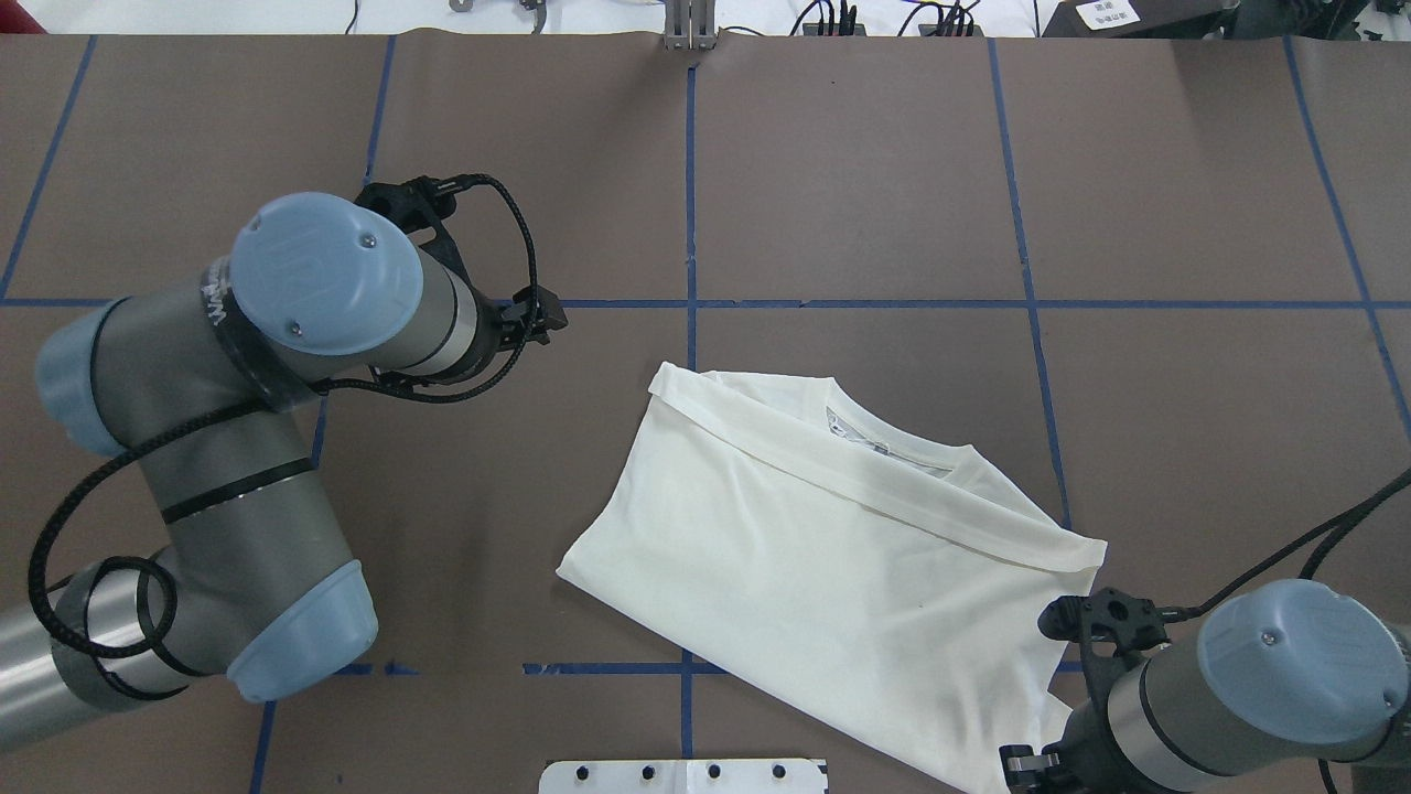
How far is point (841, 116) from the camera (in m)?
0.996
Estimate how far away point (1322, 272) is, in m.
0.930
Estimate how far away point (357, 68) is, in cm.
102.0
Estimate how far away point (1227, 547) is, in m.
0.804
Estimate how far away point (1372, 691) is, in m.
0.365
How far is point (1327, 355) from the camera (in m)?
0.890
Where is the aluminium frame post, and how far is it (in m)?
(690, 24), 0.990 m
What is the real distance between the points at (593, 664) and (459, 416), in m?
0.306
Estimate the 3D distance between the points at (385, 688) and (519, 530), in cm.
19.2
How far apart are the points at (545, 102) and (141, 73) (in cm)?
54.0
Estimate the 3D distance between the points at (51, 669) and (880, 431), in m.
0.696
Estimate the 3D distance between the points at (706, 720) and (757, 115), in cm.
72.4
